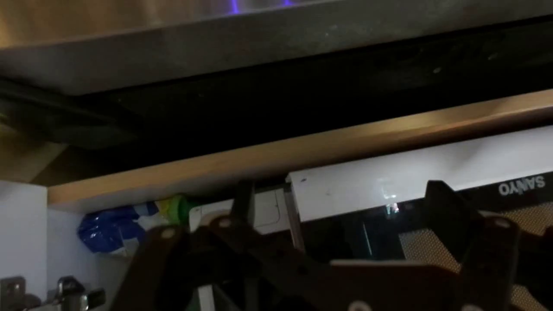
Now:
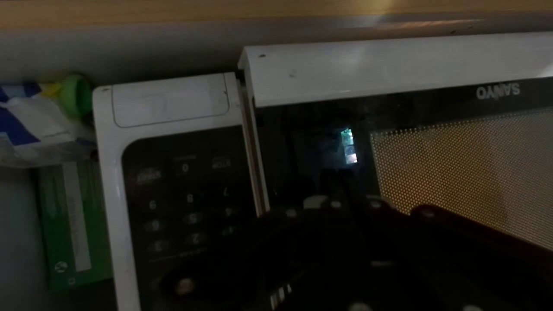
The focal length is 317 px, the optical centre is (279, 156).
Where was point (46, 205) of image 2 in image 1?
hidden
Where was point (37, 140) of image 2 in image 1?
hidden
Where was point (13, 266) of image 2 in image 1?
out of view
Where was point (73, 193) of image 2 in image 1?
hidden
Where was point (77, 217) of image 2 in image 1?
hidden
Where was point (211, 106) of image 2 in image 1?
[266, 217]
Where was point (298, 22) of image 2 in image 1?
[326, 152]
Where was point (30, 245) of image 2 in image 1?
out of view
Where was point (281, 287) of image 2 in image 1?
on the gripper
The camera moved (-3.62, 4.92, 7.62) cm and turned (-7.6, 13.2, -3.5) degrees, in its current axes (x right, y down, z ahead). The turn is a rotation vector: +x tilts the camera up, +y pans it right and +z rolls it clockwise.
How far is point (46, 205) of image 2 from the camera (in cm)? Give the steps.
Same point in image 1: hidden, so can't triangulate
Depth by eye ≈ 33.4 cm
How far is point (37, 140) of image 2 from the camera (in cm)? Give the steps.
Same point in image 1: hidden, so can't triangulate
Depth by eye ≈ 23.2 cm
